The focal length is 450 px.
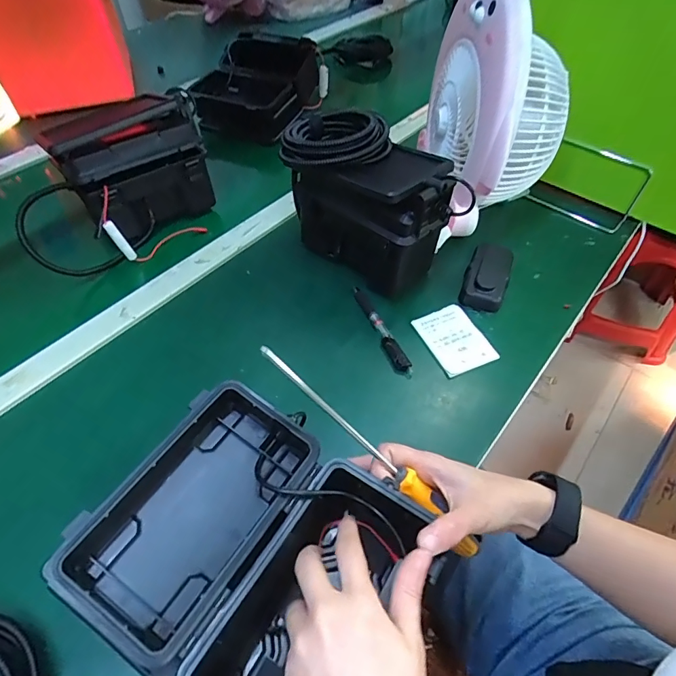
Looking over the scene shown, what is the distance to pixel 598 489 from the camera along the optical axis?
1330 mm

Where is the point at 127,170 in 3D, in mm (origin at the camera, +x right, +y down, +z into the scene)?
(-267, -213, 570)

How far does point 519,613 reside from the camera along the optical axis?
0.476m

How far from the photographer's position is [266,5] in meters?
1.176

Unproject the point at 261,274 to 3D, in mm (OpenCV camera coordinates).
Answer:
(-100, -83, 587)

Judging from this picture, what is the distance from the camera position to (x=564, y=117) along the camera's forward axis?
51.8 centimetres

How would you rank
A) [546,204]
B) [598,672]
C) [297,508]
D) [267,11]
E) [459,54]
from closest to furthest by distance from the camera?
1. [297,508]
2. [598,672]
3. [459,54]
4. [546,204]
5. [267,11]

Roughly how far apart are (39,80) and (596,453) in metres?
1.617

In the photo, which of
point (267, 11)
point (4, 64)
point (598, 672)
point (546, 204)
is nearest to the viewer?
point (598, 672)

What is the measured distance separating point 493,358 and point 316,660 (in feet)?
1.156

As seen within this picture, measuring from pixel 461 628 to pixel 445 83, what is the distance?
0.662 meters

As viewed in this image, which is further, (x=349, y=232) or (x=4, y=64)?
(x=4, y=64)

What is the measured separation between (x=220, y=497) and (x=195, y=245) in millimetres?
403

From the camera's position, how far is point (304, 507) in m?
0.333

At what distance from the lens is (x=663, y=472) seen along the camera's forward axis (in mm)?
894

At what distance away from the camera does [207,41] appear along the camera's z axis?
1.240 meters

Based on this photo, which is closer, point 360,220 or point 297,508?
point 297,508

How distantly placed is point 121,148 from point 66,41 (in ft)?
1.394

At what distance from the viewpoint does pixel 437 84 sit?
0.638 metres

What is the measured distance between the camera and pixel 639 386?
4.191 feet

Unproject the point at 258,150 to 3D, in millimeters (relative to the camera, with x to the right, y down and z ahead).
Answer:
(-144, -343, 821)

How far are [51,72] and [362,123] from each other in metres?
0.664

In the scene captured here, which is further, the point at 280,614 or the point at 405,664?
the point at 280,614
